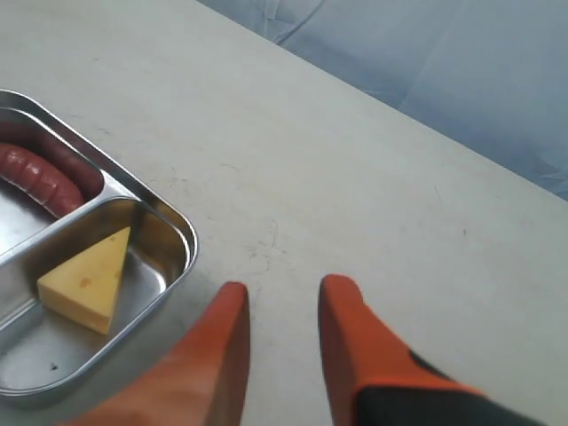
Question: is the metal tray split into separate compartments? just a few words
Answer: yes, it is

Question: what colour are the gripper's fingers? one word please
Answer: orange

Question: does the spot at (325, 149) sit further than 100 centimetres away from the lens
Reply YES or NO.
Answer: NO.

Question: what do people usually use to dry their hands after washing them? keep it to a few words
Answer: a towel

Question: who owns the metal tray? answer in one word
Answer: unknown

